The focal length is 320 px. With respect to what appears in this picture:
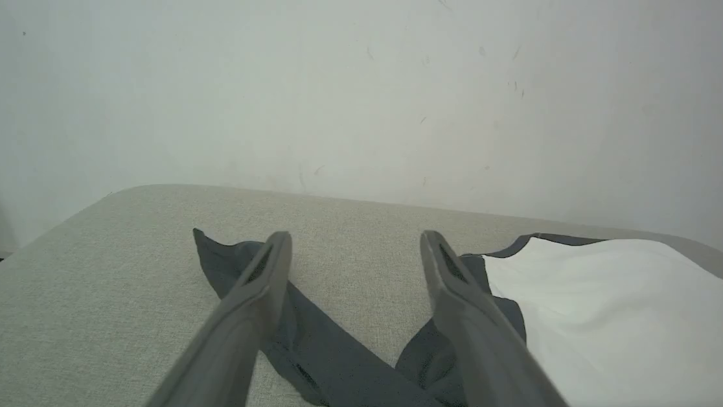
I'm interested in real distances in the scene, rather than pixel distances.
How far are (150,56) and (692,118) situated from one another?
1.062 metres

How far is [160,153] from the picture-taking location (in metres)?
0.656

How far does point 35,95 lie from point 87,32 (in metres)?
0.182

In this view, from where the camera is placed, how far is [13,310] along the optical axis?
26.4 centimetres

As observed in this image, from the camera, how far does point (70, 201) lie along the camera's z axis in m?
0.713

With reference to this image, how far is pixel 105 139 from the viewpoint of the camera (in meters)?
0.643

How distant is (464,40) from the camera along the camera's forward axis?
1.794ft

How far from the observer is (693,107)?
0.587 m

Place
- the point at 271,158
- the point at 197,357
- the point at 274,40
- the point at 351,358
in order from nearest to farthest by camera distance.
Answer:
1. the point at 197,357
2. the point at 351,358
3. the point at 274,40
4. the point at 271,158

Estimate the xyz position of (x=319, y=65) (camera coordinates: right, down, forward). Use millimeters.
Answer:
(-76, -250, 573)

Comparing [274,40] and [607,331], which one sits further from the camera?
[274,40]

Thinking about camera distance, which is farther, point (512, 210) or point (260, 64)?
point (512, 210)

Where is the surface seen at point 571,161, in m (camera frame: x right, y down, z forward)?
(0.437, -0.088, 0.647)

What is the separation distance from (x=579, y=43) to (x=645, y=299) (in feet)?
1.538

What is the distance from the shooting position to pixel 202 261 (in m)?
0.322

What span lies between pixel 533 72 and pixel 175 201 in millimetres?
641

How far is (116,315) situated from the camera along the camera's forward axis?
0.266 m

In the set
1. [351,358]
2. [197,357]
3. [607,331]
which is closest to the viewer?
[197,357]

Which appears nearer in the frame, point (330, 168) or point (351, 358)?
point (351, 358)

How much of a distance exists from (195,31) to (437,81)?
442 millimetres

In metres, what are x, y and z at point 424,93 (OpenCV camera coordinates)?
(0.117, -0.207, 0.591)

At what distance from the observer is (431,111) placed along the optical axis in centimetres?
60.6

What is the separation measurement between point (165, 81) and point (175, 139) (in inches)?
4.37
